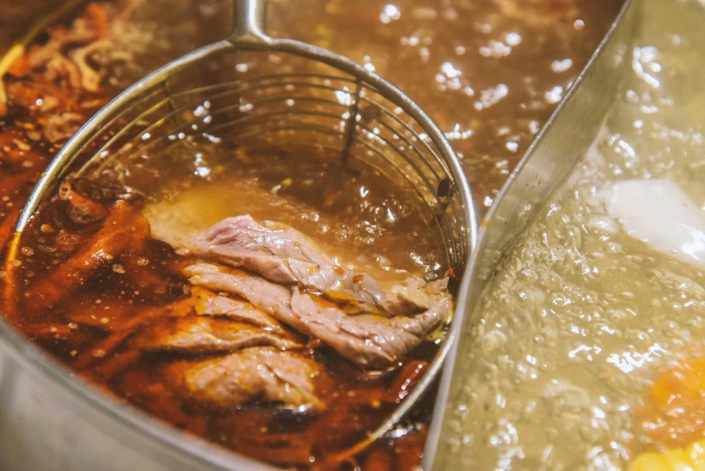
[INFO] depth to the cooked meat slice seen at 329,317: 19 cm
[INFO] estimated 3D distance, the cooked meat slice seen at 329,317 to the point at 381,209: 5 cm
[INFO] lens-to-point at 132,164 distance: 23 cm
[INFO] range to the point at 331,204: 23 cm
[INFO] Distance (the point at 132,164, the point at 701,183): 18 cm
